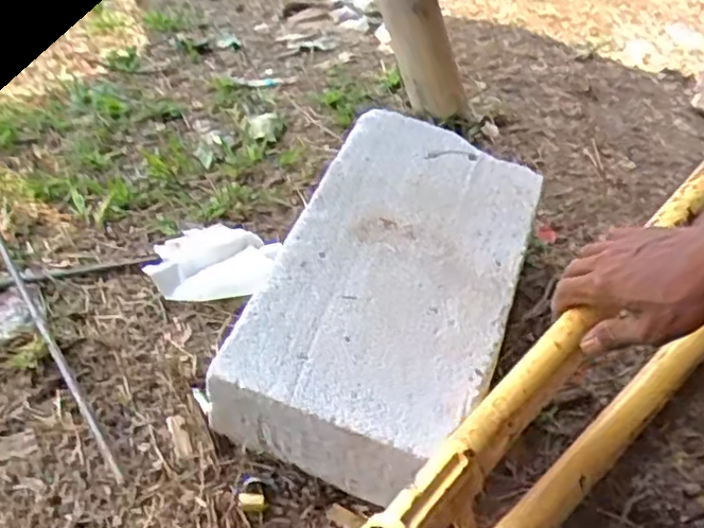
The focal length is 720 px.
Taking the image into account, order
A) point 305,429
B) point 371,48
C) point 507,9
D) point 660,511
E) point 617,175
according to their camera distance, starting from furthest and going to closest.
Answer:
point 507,9 > point 371,48 > point 617,175 > point 660,511 > point 305,429

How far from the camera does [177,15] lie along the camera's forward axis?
1130 mm

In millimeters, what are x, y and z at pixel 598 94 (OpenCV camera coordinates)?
(349, -240, 1043)

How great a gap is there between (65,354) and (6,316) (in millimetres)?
71

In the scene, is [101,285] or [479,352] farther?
[101,285]

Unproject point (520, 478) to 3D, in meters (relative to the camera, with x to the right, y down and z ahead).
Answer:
(0.138, 0.176, 0.600)

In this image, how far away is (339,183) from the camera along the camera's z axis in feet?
2.213

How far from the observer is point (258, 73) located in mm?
1022

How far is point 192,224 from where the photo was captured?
0.751 meters

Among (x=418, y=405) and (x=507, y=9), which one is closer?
(x=418, y=405)

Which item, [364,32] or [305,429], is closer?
[305,429]

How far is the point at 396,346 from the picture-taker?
557mm

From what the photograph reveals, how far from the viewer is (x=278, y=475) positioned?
555 millimetres

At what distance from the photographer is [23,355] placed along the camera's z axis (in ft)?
1.993

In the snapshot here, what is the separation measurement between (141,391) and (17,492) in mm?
121

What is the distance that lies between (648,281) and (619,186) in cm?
40.2

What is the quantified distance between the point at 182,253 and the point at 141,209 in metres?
0.104

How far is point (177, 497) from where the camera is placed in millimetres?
536

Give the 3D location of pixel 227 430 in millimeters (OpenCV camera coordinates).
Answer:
(-99, 132, 566)

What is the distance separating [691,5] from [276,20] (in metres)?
0.836

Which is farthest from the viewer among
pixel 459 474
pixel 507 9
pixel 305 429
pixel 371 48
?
pixel 507 9

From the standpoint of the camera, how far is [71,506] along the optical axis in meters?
0.523

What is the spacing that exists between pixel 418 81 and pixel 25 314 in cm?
54.3
